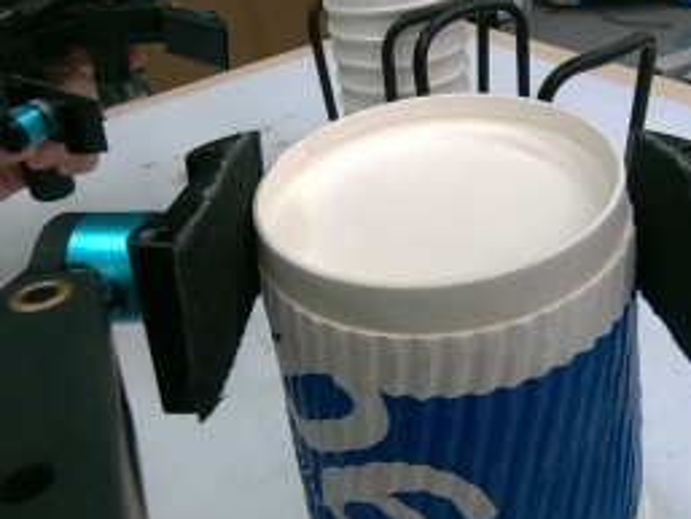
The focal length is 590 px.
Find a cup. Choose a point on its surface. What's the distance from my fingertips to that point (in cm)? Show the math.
Where the fingertips would meet: at (444, 237), depth: about 11.2 cm
Cup: at (442, 211), depth: about 9.1 cm
Ahead = object depth - fingertip depth = 9.1 - 11.2 = -2.1 cm
Right of the fingertips: about -0.2 cm
Down from the fingertips: about -0.5 cm
Straight-line distance = sqrt(ahead^2 + right^2 + down^2) = sqrt((-2.1)^2 + (-0.2)^2 + (-0.5)^2) = 2.2 cm
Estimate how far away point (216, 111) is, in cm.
54.6
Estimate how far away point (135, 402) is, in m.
0.270
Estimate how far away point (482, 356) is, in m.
0.075
